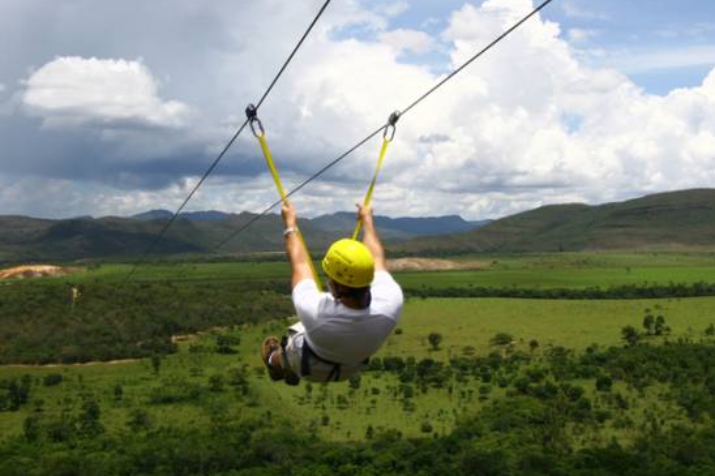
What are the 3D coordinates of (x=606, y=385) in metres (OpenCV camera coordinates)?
(16.85, 9.98, 51.48)

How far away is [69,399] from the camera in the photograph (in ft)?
180

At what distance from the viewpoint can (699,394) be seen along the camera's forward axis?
1912 inches

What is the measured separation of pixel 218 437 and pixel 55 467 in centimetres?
899

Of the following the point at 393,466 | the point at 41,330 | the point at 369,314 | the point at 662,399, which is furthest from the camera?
the point at 41,330

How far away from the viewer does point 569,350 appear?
6408cm

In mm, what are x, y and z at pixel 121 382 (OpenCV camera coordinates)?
(-17524, 10818, 59690)

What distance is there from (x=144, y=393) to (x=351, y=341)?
53497mm

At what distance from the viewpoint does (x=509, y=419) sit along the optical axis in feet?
148

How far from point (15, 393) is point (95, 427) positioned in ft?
34.8

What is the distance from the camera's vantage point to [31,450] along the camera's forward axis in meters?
44.0

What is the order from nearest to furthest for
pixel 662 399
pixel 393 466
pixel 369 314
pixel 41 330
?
pixel 369 314 → pixel 393 466 → pixel 662 399 → pixel 41 330

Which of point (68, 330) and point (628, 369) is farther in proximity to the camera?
point (68, 330)

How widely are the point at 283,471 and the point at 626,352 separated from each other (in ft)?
107

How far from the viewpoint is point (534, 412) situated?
46.9 meters

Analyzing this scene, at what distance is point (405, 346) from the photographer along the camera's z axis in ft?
231

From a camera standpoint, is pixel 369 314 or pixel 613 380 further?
pixel 613 380

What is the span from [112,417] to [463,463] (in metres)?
23.9

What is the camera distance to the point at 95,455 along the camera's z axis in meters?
42.6

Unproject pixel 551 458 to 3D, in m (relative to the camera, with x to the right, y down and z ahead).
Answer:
(9.89, 11.21, 39.08)

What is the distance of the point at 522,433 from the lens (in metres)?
43.2

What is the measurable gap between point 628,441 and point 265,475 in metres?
20.0
